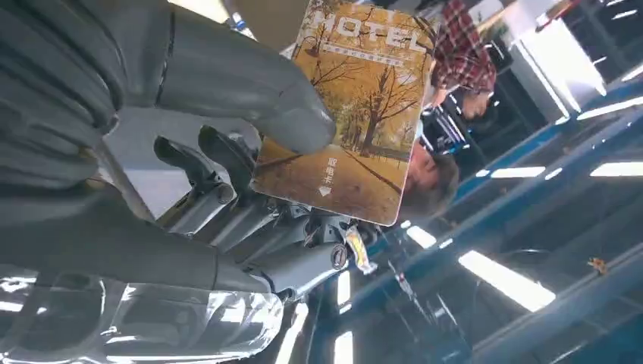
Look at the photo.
The distance from the camera to the spot at (434, 305) comes out to 2.10 metres.
The spot at (608, 298) is at a depth of 2.05 metres.
Measured point to point, the spot at (537, 336) and the spot at (434, 305) are 0.69 metres apart.
Relative to the camera, the spot at (428, 266) is deeper than the spot at (617, 281) by 1.94 metres.
Relative to the camera, the spot at (589, 295) sits at a depth of 2.07 metres.
The distance from the camera to the spot at (537, 336) is 2.09 metres.
